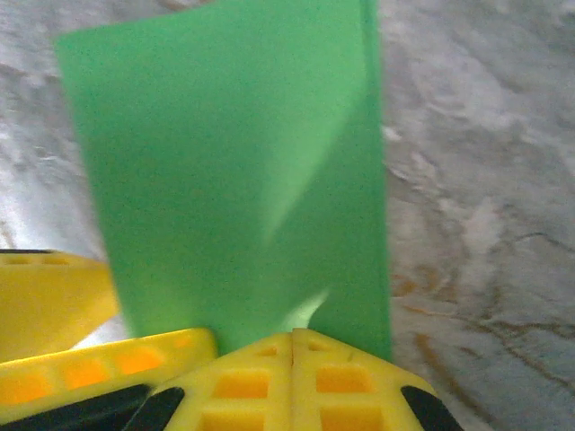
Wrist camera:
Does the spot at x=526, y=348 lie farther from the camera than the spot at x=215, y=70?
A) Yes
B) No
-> B
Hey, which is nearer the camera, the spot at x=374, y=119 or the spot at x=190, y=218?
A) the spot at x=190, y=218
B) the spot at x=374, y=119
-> B
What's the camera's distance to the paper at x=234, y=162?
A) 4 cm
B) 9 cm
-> B
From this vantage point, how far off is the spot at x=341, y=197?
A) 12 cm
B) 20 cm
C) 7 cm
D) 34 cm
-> C
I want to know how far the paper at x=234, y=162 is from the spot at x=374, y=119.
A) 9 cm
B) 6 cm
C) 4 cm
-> C
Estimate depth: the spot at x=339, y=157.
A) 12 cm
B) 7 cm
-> B
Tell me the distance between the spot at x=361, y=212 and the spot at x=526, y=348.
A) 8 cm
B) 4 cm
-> B
